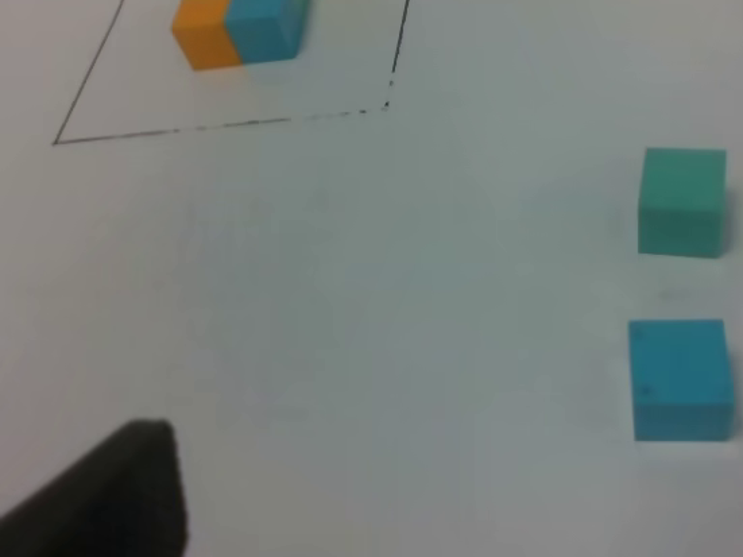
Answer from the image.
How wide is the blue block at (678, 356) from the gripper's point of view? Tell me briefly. 3.9 cm
